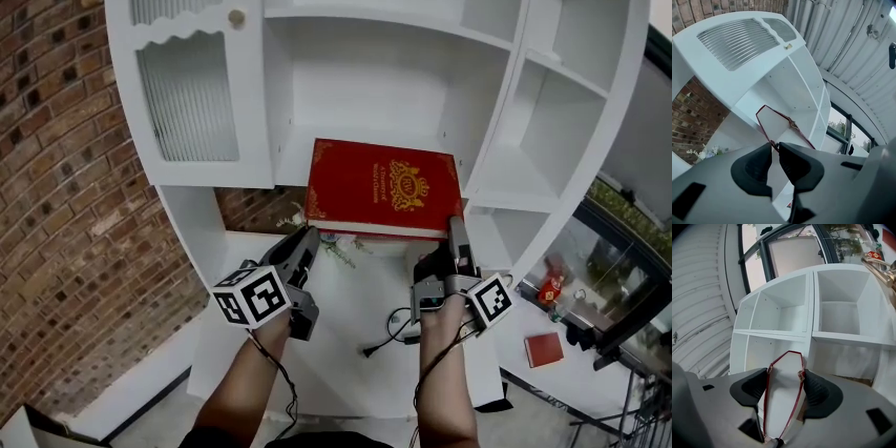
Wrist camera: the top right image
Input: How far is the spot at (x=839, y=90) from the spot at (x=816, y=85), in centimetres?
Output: Roughly 113.5 cm
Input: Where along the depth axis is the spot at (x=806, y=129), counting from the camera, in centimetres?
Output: Roughly 44.2 cm
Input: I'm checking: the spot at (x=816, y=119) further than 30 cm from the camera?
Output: Yep
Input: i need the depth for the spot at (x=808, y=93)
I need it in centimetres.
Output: Roughly 41.2 cm
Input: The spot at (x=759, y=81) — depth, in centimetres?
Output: Roughly 43.6 cm
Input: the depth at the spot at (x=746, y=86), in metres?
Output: Roughly 0.152 m
